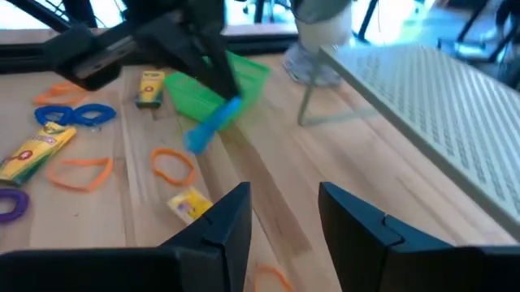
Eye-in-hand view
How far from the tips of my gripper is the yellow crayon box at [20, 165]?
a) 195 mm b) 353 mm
b
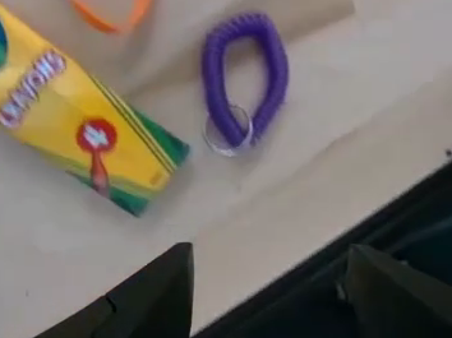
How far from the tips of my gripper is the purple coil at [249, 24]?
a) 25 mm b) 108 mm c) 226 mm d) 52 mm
b
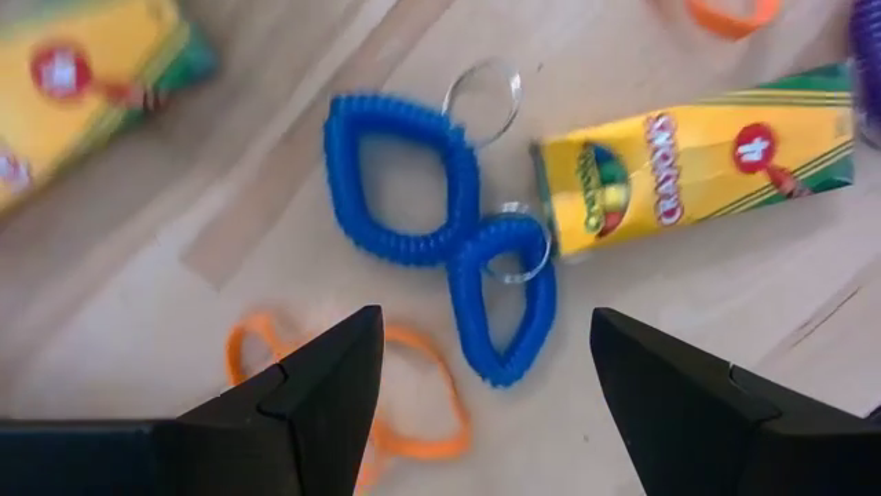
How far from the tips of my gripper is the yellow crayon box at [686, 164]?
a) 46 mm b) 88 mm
b
